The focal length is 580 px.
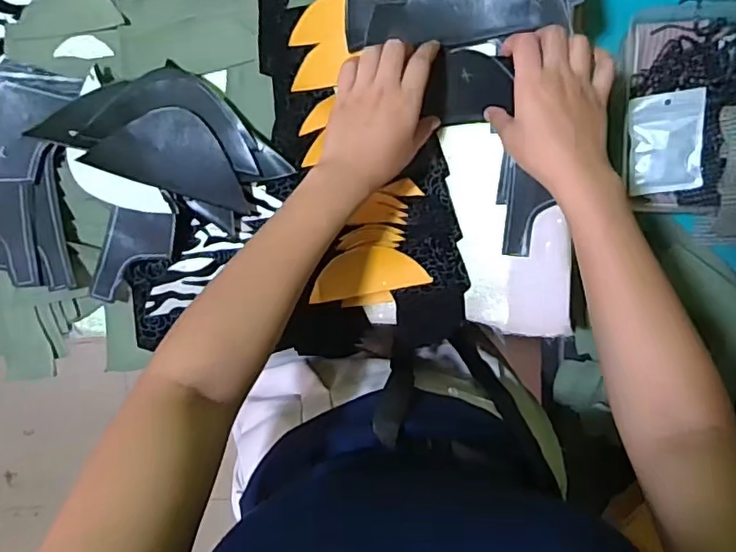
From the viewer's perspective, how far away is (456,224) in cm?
53.7

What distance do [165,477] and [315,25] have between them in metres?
0.39

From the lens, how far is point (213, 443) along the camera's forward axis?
349mm

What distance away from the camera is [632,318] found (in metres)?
0.40

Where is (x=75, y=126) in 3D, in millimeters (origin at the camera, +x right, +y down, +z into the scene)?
(-245, -126, 486)

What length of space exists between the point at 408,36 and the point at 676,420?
1.199ft

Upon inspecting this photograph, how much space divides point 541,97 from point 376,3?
6.86 inches

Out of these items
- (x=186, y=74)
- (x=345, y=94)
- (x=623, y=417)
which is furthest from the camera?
(x=186, y=74)

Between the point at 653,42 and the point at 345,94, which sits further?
the point at 653,42

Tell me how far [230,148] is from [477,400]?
0.31m

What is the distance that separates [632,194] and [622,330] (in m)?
0.25

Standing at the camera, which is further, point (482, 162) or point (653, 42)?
point (653, 42)

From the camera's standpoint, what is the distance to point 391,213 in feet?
1.74

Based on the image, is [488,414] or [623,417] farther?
[488,414]

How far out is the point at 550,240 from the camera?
0.52 m

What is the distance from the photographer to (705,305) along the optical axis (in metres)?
0.64

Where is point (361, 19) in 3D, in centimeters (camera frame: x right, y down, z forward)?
(-0.5, -22.2, 50.0)

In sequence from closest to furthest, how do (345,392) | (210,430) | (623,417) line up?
1. (210,430)
2. (623,417)
3. (345,392)

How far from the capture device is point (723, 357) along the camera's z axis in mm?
626

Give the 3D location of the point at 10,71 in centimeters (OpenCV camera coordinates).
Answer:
(-31.6, -18.1, 51.2)

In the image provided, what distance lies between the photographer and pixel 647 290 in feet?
1.30

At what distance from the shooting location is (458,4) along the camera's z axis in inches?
19.18

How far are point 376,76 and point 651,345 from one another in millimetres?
281
